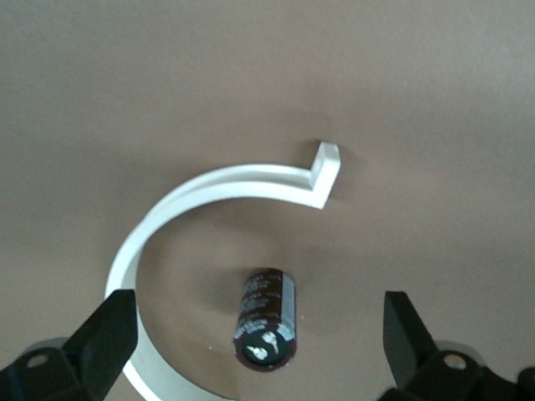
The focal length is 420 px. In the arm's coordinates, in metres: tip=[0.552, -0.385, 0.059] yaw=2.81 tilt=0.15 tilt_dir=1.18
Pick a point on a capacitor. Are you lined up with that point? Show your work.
Capacitor: pixel (265, 340)
Spot straight below the gripper: (268, 242)
Error right in the image ≈ 0.001 m
Error up in the image ≈ -0.027 m
Image right, in the arm's axes = (cos(yaw), sin(yaw)) = (cos(2.81), sin(2.81)) = (-0.946, 0.326)
Image up, in the arm's axes = (-sin(yaw), cos(yaw)) = (-0.326, -0.946)
Move = error right * image right + error up * image up = 0.001 * (-0.946, 0.326) + (-0.027) * (-0.326, -0.946) = (0.008, 0.026) m
New position = tip + move = (0.552, -0.385) + (0.008, 0.026) = (0.560, -0.359) m
Distance to move = sqrt(0.008^2 + 0.026^2) = 0.027 m
Lined up (within 0.02 m)? 0.027 >= 0.02, so no
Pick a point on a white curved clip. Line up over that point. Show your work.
White curved clip: pixel (164, 387)
Spot straight below the gripper: (268, 242)
Error right in the image ≈ -0.060 m
Error up in the image ≈ -0.083 m
Image right, in the arm's axes = (cos(yaw), sin(yaw)) = (cos(2.81), sin(2.81)) = (-0.946, 0.326)
Image up, in the arm's axes = (-sin(yaw), cos(yaw)) = (-0.326, -0.946)
Move = error right * image right + error up * image up = -0.060 * (-0.946, 0.326) + (-0.083) * (-0.326, -0.946) = (0.084, 0.059) m
New position = tip + move = (0.552, -0.385) + (0.084, 0.059) = (0.636, -0.326) m
Distance to move = sqrt(0.084^2 + 0.059^2) = 0.103 m
Already lined up (within 0.02 m)? 0.103 >= 0.02, so no
